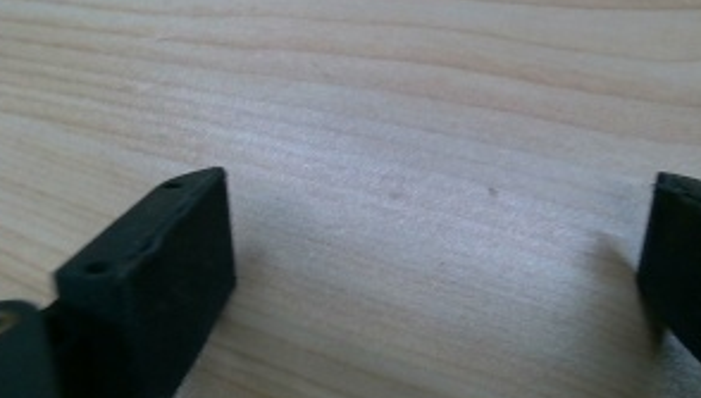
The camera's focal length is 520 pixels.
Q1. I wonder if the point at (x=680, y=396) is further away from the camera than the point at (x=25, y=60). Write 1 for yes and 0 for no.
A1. 0

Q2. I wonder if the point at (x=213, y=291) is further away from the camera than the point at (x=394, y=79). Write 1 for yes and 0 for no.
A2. 0

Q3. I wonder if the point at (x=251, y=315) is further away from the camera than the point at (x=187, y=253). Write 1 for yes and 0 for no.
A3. 1

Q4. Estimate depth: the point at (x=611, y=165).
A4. It's roughly 4.2 inches from the lens.

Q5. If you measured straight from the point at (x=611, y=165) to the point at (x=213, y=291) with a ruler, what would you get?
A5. approx 3.3 inches

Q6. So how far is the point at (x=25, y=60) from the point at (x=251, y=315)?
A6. 3.4 inches or so.

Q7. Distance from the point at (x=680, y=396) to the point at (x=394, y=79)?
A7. It's about 3.4 inches.

